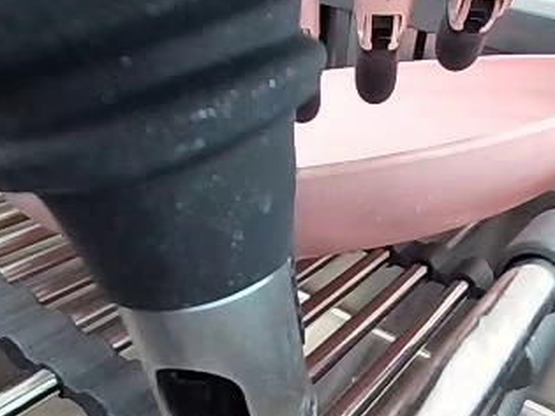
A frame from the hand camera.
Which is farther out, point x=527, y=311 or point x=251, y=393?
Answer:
Point x=527, y=311
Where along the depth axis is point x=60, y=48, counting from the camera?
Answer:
About 39 millimeters
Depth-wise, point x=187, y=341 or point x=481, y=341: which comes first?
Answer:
Point x=187, y=341
